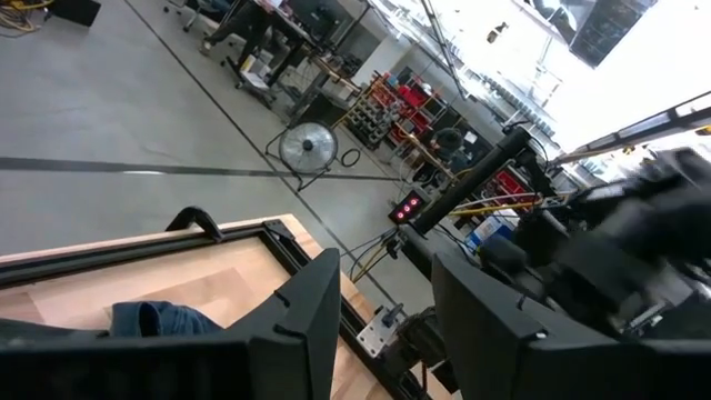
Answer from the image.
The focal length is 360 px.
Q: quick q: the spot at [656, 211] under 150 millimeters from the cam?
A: no
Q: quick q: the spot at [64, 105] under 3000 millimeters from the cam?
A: yes
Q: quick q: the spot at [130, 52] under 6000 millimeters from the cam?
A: yes
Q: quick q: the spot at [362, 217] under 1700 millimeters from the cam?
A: no
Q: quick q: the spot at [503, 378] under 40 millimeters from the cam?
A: no
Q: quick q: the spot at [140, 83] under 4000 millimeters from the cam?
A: yes
